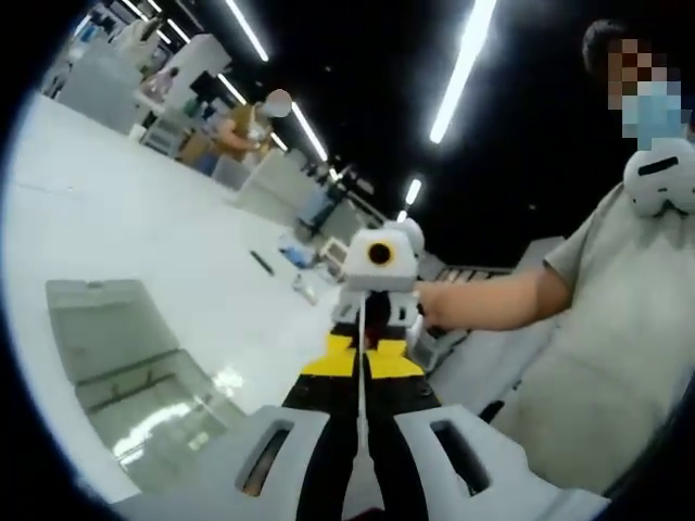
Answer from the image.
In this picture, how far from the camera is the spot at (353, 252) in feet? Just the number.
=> 0.8
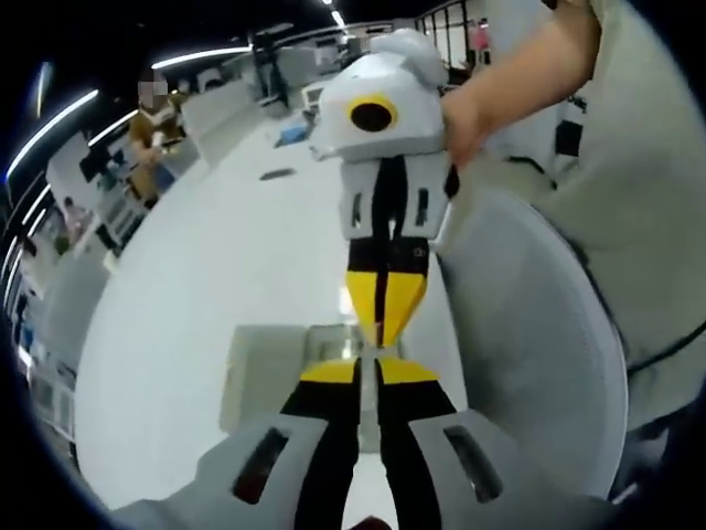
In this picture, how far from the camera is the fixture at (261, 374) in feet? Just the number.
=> 0.9
